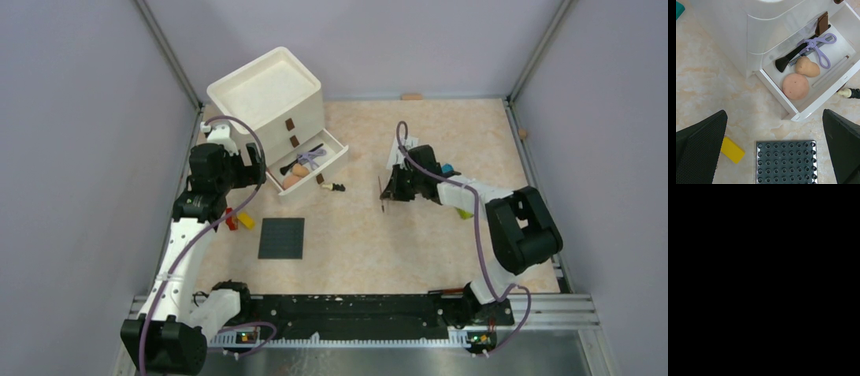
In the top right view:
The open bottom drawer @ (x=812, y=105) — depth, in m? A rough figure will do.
0.29 meters
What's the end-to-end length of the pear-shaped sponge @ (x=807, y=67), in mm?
54 millimeters
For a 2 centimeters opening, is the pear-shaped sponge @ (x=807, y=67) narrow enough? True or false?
false
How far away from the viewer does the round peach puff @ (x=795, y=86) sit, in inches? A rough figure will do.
14 inches
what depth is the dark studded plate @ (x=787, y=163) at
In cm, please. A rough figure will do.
34 centimeters
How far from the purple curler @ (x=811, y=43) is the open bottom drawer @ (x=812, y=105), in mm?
147 millimeters
